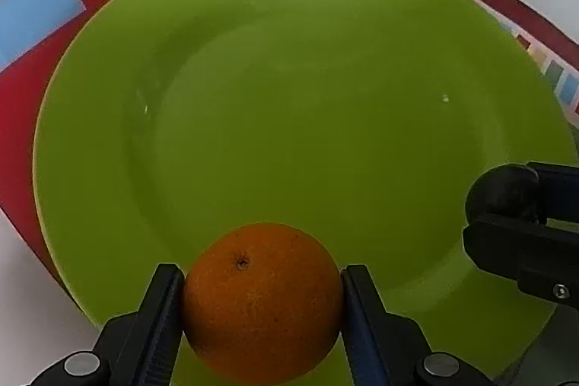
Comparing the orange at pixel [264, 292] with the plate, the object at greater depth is the plate.
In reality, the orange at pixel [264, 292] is 0.037 m wide.
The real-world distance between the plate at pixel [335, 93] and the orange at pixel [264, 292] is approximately 0.117 m.
